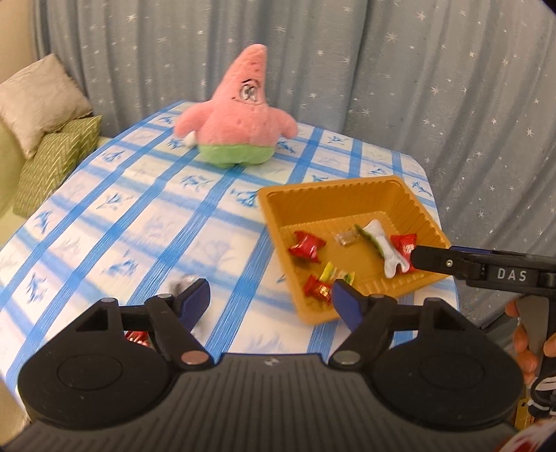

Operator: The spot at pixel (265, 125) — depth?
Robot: 45.9 centimeters
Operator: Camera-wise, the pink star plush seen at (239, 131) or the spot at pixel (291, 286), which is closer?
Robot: the spot at pixel (291, 286)
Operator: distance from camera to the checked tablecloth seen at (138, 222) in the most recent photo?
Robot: 39.5 centimeters
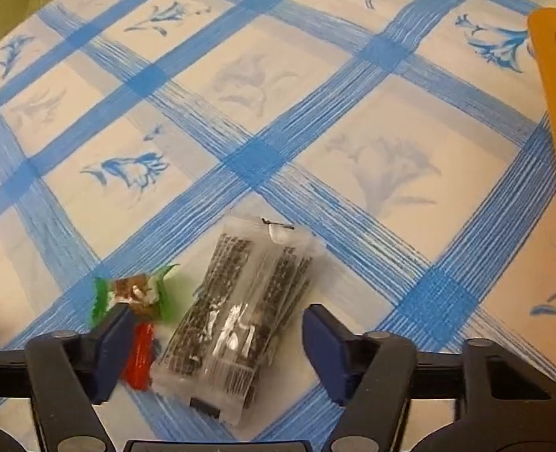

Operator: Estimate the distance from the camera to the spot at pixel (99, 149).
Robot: 27.8 centimeters
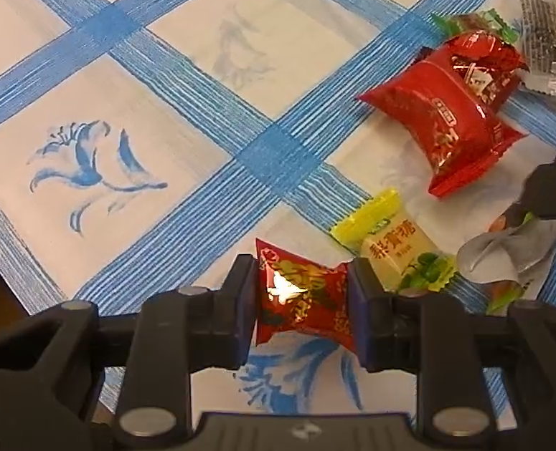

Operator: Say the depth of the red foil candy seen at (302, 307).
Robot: 14.8 centimeters
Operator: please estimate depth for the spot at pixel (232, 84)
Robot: 24.0 centimeters
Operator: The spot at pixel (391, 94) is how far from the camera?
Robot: 21.5 centimeters
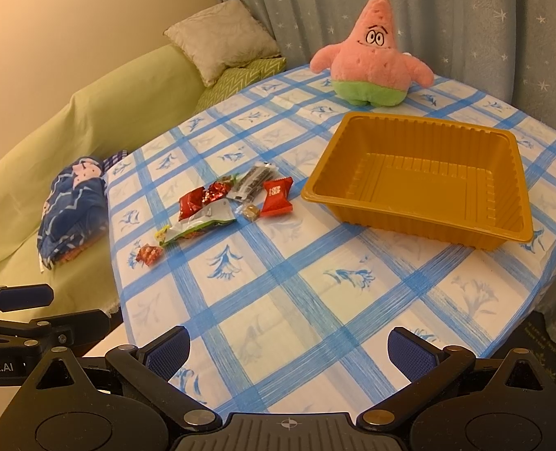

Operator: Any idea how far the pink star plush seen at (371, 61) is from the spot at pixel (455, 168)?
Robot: 25.7 centimeters
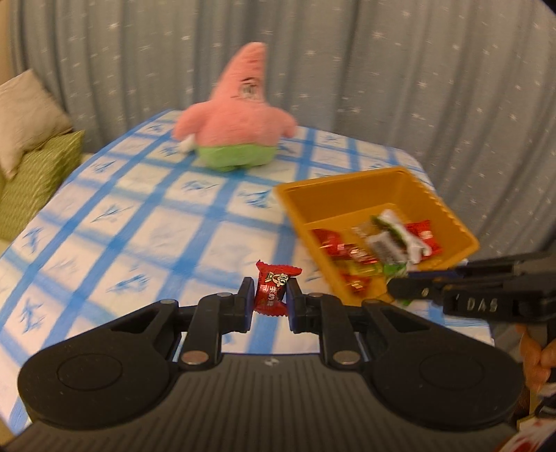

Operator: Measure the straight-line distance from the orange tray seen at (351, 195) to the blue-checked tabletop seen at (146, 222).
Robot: 33.2 centimeters
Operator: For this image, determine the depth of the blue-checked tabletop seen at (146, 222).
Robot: 37.3 centimeters
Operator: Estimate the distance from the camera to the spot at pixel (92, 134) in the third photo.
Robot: 22.2 centimeters
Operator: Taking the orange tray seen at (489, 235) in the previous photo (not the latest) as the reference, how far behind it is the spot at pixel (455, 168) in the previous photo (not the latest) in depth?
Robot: 15.3 centimeters
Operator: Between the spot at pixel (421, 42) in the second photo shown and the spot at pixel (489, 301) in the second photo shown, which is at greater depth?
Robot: the spot at pixel (421, 42) in the second photo shown
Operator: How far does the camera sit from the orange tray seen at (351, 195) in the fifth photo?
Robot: 41.1 centimeters
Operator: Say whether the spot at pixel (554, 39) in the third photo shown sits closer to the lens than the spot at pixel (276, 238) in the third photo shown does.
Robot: no
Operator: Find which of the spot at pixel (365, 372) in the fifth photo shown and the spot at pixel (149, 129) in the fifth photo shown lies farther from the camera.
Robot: the spot at pixel (149, 129) in the fifth photo shown
